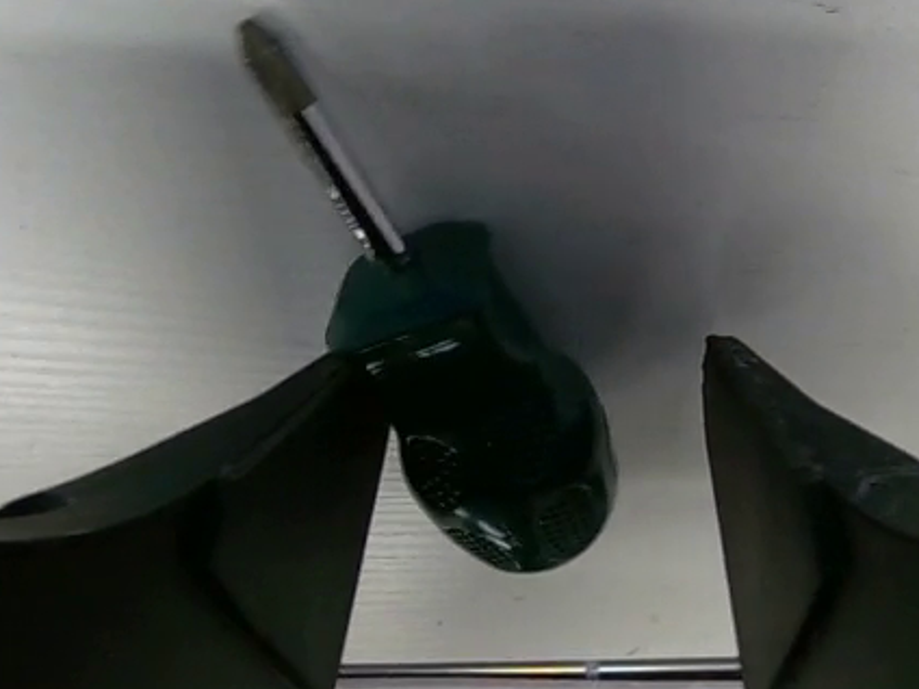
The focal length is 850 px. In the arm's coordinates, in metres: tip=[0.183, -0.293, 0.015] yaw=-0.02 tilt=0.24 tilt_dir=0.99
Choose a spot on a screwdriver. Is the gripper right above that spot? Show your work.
Screwdriver: pixel (497, 421)
Where the gripper would land: (544, 353)
Error right in the picture: about -0.009 m
Error up in the picture: about 0.008 m (measured in the arm's xy plane; from this camera angle, the point appears below the landing spot)
Picture right, in the arm's axes = (cos(yaw), sin(yaw)) = (cos(-0.02), sin(-0.02)) = (1.000, -0.020)
Picture up, in the arm's axes = (-sin(yaw), cos(yaw)) = (0.020, 1.000)
Move = error right * picture right + error up * picture up = -0.009 * (1.000, -0.020) + 0.008 * (0.020, 1.000) = (-0.009, 0.008) m
New position = tip + move = (0.183, -0.293) + (-0.009, 0.008) = (0.174, -0.285) m
Length of the move = sqrt((-0.009)^2 + 0.008^2) = 0.012 m
Lined up (within 0.02 m)? 0.012 < 0.02, so yes
